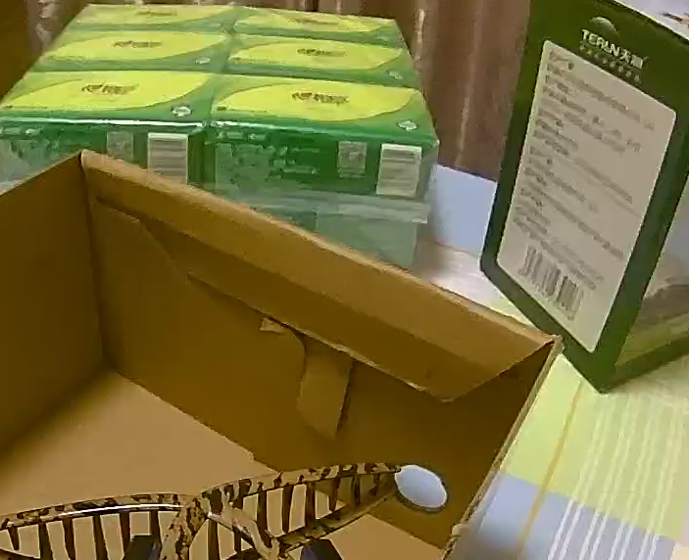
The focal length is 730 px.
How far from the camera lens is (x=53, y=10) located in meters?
1.58

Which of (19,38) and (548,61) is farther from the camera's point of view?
(19,38)

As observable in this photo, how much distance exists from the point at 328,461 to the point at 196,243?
0.356ft

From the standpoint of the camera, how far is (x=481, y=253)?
47.4 centimetres

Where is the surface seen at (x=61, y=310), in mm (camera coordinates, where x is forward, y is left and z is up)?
(322, 131, -13)

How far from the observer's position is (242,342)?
29.8cm

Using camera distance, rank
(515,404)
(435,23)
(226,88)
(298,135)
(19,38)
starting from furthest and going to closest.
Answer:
(435,23)
(19,38)
(226,88)
(298,135)
(515,404)

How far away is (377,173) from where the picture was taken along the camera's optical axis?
418mm

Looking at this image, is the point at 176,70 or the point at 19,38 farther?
the point at 19,38

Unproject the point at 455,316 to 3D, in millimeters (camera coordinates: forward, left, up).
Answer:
(238, -36, -11)

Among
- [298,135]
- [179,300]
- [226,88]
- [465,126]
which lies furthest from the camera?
[465,126]

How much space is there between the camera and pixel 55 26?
1591 millimetres

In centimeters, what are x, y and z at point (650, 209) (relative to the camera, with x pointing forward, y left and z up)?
(34.4, -15.3, 3.9)

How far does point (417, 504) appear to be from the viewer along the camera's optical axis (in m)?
0.30

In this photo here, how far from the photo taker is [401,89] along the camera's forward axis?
1.533 ft

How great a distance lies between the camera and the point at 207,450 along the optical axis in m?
0.33

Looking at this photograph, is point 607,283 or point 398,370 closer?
point 398,370

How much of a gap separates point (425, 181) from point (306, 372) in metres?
0.18

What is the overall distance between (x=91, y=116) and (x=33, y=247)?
0.13 meters

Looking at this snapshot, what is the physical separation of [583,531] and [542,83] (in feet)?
0.77

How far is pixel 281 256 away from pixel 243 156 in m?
0.16

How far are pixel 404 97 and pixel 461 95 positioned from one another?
1.03 metres

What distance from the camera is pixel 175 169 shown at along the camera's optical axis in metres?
0.41
